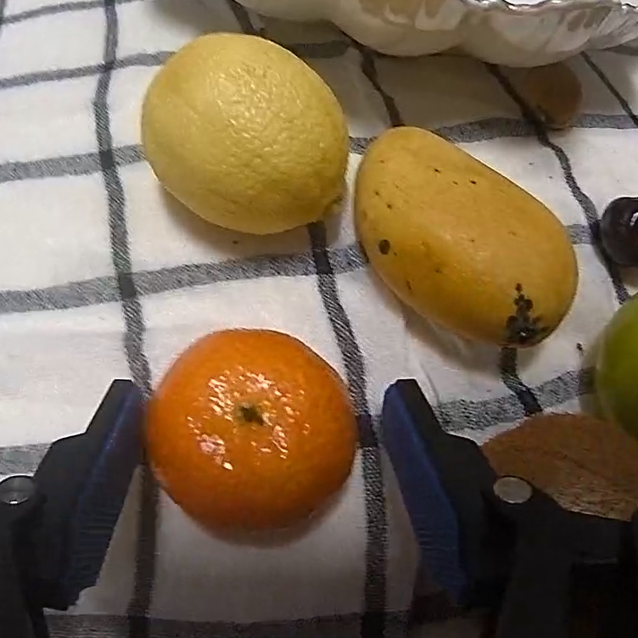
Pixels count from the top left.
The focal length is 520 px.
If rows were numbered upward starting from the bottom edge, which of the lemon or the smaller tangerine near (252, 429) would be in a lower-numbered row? the smaller tangerine
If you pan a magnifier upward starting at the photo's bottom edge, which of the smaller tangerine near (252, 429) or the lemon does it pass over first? the smaller tangerine
